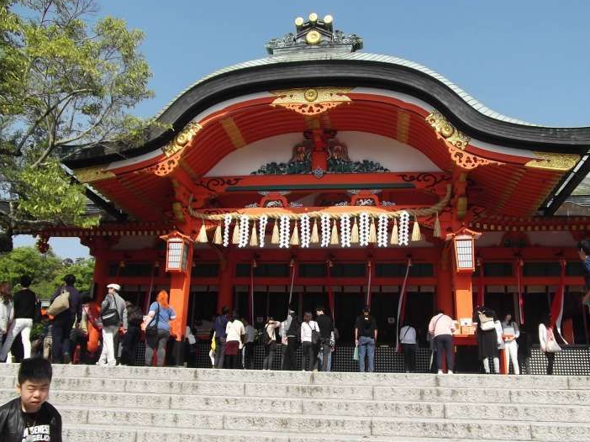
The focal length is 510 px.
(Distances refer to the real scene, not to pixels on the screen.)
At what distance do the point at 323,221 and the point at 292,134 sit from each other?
8.28 feet

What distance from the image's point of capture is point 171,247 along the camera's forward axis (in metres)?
11.7

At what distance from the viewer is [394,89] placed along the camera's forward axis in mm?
10719

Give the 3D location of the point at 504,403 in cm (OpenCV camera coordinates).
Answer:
(251, 219, 602)

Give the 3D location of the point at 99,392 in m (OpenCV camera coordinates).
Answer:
(-2.55, 2.24, 6.64)

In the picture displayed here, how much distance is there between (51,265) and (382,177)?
3756cm

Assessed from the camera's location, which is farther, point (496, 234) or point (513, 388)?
point (496, 234)

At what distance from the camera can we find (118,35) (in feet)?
31.0

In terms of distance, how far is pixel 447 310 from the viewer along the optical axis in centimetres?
1226

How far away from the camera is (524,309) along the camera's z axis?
41.8 feet

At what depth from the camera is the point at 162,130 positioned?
35.8 ft

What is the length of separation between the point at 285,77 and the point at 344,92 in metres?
1.27

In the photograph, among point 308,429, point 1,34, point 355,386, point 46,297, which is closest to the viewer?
point 308,429

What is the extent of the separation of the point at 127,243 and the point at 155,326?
536 centimetres

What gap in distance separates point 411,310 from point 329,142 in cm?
483

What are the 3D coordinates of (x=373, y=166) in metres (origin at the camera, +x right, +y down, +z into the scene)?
(1.84, -1.27, 11.90)

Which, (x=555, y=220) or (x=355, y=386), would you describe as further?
(x=555, y=220)

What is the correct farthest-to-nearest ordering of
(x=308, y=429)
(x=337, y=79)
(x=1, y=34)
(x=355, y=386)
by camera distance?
1. (x=337, y=79)
2. (x=1, y=34)
3. (x=355, y=386)
4. (x=308, y=429)

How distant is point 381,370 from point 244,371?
5875 millimetres

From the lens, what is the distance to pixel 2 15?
8.17m

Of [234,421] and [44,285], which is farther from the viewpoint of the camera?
[44,285]

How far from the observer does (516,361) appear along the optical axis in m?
10.6

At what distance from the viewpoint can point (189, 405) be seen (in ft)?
20.6
